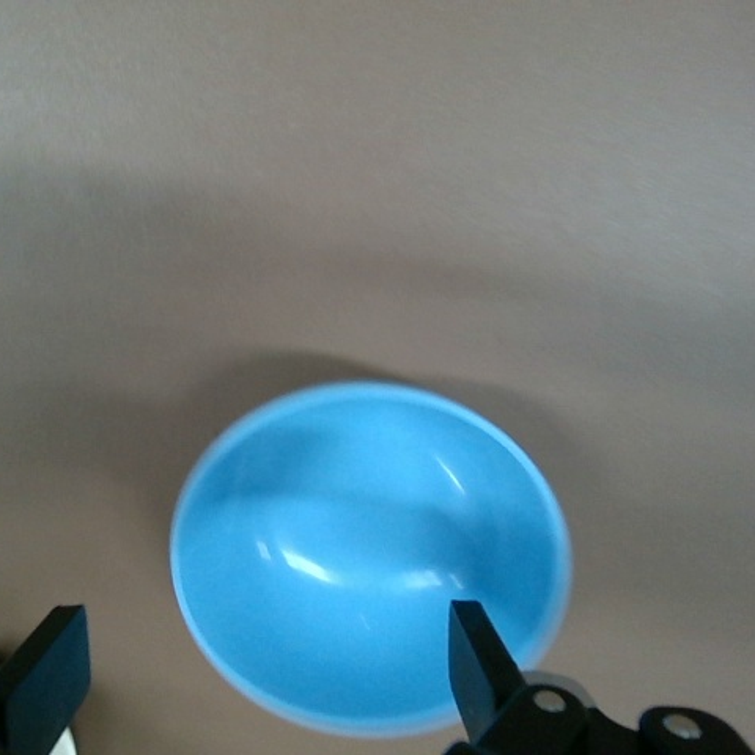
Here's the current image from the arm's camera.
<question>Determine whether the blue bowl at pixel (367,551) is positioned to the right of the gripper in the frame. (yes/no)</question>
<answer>Yes</answer>
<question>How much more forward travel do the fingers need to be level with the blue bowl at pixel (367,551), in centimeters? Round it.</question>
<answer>Roughly 10 cm ahead of the tips.</answer>
